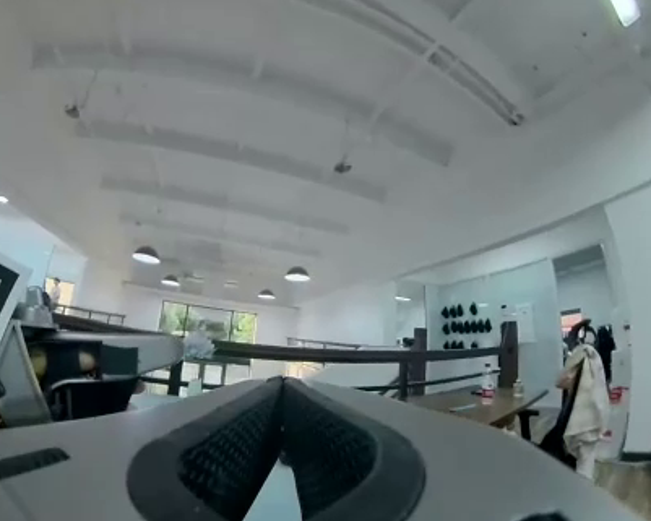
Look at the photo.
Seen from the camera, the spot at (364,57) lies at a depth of 7ft.
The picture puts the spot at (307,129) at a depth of 10ft.
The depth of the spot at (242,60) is 7ft.
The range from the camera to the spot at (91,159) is 9ft.
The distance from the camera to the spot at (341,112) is 9ft.
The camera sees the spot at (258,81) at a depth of 7ft.
